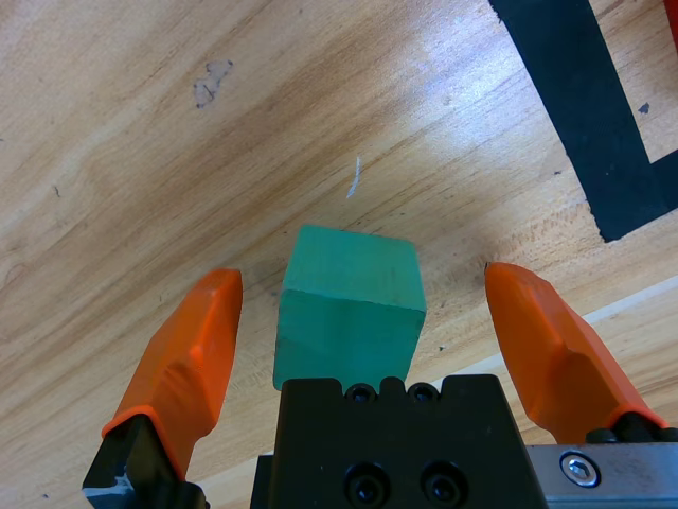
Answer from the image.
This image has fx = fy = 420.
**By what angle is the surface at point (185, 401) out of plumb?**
roughly 6 degrees

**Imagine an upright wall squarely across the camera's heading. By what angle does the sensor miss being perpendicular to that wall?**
roughly 30 degrees

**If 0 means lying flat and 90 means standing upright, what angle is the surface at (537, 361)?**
roughly 84 degrees

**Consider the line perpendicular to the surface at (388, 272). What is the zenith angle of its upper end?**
roughly 89 degrees

